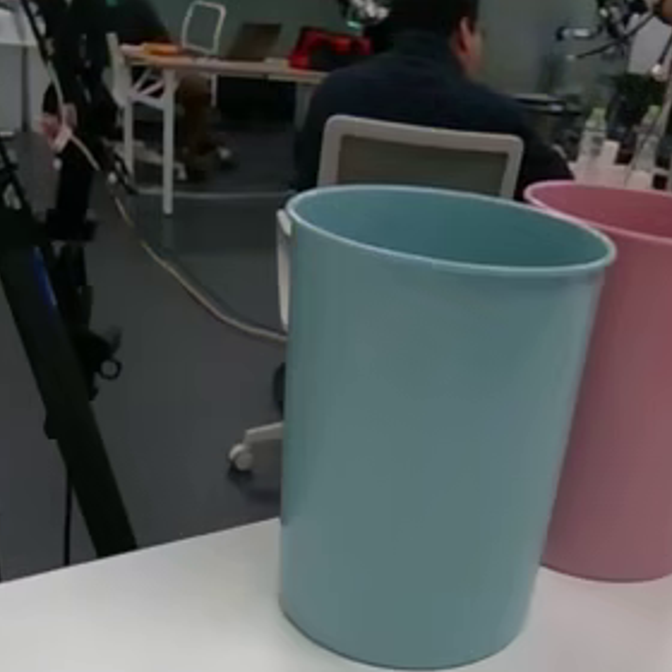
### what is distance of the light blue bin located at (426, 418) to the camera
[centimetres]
Estimated at 40.2 centimetres.

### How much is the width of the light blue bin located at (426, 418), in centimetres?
My estimate is 13.4 centimetres.

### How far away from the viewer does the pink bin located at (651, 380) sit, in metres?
The pink bin located at (651, 380) sits about 0.514 metres away.

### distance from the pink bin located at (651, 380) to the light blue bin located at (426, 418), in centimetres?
Around 16.5 centimetres.

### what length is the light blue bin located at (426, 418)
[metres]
I'd put the light blue bin located at (426, 418) at 0.252 metres.

